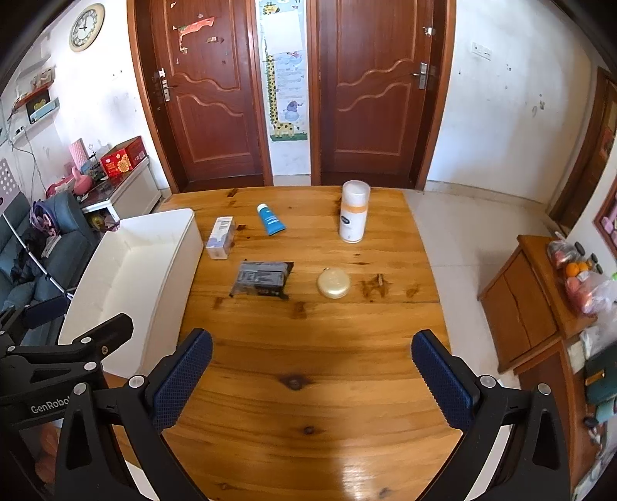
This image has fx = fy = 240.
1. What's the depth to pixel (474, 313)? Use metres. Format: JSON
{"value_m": 1.03}
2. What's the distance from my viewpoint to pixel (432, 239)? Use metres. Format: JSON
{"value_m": 1.38}
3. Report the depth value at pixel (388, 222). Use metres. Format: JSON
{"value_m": 0.48}
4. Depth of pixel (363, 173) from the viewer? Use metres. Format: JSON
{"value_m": 1.84}
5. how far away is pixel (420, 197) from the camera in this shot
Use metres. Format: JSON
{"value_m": 1.66}
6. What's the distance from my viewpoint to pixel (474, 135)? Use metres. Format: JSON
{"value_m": 1.29}
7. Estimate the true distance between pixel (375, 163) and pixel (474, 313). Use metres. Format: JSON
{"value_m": 1.36}
